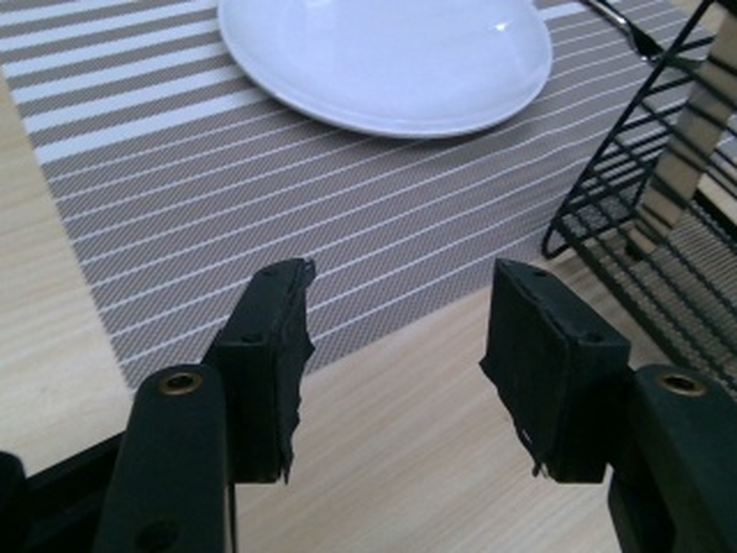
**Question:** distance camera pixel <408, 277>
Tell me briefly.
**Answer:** The depth of pixel <408, 277> is 0.229 m.

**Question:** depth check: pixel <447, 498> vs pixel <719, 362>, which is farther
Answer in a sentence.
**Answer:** In terms of distance to the camera, between pixel <447, 498> and pixel <719, 362> the larger belongs to pixel <719, 362>.

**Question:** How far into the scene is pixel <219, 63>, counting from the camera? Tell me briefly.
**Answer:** Pixel <219, 63> has a depth from the camera of 0.286 m.

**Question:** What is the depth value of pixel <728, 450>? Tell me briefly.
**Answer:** The distance between the lens and pixel <728, 450> is 0.057 m.

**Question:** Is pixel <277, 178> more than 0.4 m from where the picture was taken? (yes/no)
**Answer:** no

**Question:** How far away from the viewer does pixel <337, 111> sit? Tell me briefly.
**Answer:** The distance from the camera to pixel <337, 111> is 0.257 m.

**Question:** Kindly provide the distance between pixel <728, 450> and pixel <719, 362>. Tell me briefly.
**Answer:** Going straight from pixel <728, 450> to pixel <719, 362> covers 0.210 m.

